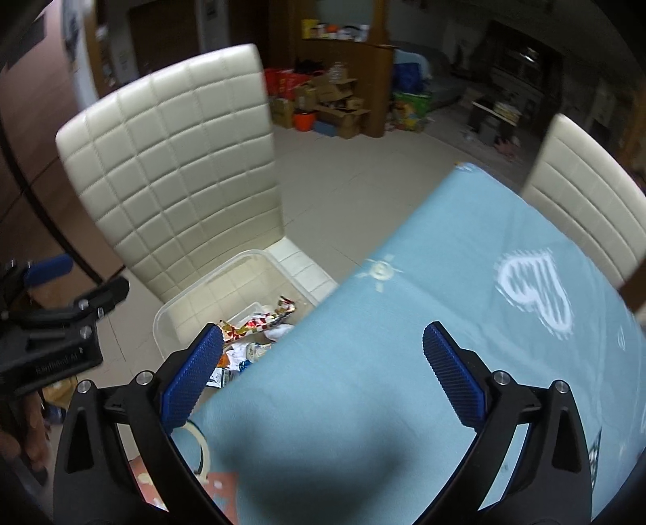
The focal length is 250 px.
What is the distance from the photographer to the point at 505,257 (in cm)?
27.4

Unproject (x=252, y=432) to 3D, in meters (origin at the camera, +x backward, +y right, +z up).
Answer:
(-0.164, -0.058, -0.144)

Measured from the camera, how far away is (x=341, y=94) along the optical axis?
5.633ft

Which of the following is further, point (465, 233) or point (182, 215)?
point (182, 215)

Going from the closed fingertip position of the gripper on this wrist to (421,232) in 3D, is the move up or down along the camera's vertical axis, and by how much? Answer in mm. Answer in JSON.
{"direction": "up", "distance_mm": 70}

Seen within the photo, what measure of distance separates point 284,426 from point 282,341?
0.260 feet

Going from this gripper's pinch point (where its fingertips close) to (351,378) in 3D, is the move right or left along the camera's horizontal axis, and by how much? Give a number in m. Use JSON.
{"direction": "right", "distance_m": 0.024}

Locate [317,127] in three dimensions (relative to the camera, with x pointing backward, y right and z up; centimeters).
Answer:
(-200.2, -4.6, 117.8)

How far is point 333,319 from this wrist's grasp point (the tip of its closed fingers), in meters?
0.10

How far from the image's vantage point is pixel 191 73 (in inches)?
11.12

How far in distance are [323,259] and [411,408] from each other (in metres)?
1.05

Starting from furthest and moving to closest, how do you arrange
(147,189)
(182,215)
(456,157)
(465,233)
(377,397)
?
(456,157) → (182,215) → (147,189) → (465,233) → (377,397)

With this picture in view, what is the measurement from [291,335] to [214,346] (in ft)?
0.42

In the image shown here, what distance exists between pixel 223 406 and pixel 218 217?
1.347 feet

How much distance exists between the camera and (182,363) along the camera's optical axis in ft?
0.25

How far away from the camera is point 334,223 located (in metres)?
1.36

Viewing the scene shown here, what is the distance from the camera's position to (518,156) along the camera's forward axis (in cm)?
216.0

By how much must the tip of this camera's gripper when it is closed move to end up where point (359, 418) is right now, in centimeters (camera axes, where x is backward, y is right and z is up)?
(-4.5, 3.0, -9.5)

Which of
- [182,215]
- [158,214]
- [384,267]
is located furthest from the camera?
[182,215]

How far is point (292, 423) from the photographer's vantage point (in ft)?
0.56

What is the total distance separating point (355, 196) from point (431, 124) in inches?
69.00

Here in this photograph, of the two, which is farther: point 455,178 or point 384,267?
point 455,178

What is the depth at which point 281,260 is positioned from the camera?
25.62 inches

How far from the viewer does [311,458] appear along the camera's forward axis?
15.3 centimetres

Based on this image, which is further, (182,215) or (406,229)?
(182,215)

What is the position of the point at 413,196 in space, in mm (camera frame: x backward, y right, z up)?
(-1520, 595, 413)

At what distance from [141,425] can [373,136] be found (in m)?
2.33
